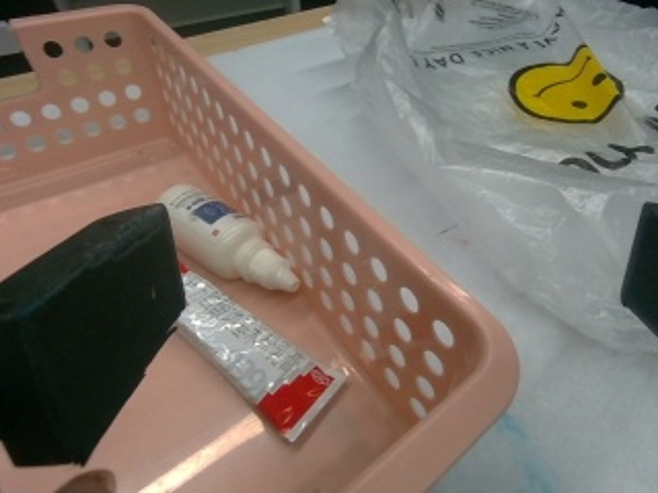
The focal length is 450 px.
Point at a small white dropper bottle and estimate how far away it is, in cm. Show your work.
Position in the image: (223, 235)
Edges: (211, 270), (245, 215)
Size in the image = sqrt((245 - 211)**2 + (270 - 215)**2) = 65 px
Physical size ~ 3.0 cm
Depth = focal length * physical size / size in the image = 450 * 3.0 / 65 = 20.8 cm
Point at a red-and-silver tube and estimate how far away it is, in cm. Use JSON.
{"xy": [256, 356], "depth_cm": 18.3}
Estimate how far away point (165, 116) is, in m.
0.287
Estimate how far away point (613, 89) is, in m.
0.346
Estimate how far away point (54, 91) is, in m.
0.248
